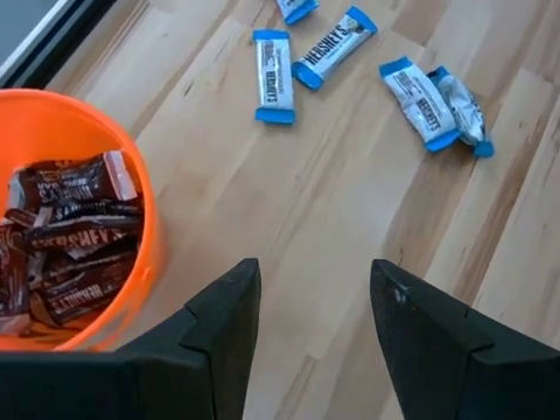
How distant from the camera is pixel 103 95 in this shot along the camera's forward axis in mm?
333

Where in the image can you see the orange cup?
(27, 222)

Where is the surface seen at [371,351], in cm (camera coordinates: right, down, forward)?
(7.1, 11.0, 29.1)

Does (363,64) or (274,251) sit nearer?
(274,251)

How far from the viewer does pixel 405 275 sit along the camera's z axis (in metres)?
0.092

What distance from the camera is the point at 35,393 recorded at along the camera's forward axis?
0.116 ft

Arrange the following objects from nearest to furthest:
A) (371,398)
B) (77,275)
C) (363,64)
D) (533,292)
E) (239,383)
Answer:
(239,383), (77,275), (371,398), (533,292), (363,64)

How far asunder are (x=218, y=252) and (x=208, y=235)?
17mm

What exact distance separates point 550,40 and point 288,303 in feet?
1.194

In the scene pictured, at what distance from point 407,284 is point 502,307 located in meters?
0.273

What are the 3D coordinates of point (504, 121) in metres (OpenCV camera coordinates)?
(0.208, -0.082, 0.345)

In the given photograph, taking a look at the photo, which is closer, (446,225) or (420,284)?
(420,284)

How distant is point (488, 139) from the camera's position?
1.089 ft

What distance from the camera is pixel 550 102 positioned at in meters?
0.352

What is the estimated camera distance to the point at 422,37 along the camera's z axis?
36.2 centimetres

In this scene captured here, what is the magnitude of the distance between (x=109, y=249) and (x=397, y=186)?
0.232 meters

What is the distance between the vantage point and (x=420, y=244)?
0.313 metres

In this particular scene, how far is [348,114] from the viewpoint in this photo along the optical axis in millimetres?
339
